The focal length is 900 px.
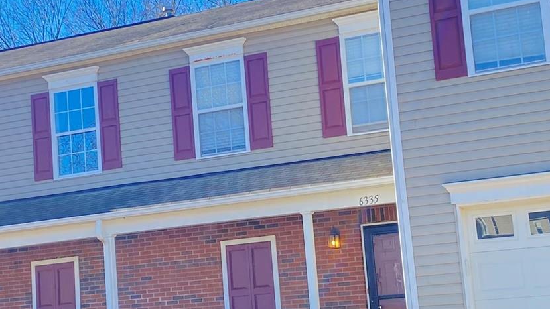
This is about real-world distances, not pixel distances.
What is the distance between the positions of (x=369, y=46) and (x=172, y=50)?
3.34m

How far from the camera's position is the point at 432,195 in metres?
10.7

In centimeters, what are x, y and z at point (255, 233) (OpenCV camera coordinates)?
(-31, 122, 1389)

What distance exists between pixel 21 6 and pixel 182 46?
753 inches

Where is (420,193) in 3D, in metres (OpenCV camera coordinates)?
(1.73, 0.47, 10.78)

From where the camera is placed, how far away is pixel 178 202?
12834mm

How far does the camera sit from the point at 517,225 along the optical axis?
10.5 m

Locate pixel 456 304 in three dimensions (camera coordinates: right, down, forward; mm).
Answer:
(2082, 1726, 10424)

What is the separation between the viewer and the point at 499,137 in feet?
34.6

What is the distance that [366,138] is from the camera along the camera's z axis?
13.4m

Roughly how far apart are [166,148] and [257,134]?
1.62m

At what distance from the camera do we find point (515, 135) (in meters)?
10.5

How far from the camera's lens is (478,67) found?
10786 mm

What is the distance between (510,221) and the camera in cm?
1051

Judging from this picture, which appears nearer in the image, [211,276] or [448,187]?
[448,187]

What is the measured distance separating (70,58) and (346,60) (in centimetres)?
486

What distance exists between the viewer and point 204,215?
42.0 ft

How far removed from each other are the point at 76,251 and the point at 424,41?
282 inches

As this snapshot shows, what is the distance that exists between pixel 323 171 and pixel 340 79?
163 cm

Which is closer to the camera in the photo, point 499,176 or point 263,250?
point 499,176

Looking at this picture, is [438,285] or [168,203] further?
[168,203]
